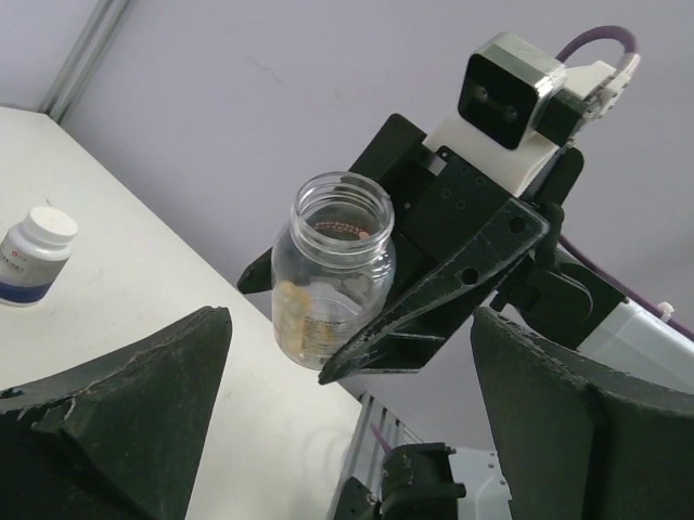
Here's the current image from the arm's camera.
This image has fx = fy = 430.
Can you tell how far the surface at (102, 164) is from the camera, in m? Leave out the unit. 0.737
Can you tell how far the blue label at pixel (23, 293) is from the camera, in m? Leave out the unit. 0.381
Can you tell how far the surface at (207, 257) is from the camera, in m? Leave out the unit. 0.730
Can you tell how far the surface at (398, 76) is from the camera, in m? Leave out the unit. 0.621
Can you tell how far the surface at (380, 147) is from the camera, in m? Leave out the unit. 0.226
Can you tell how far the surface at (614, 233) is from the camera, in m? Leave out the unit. 0.589
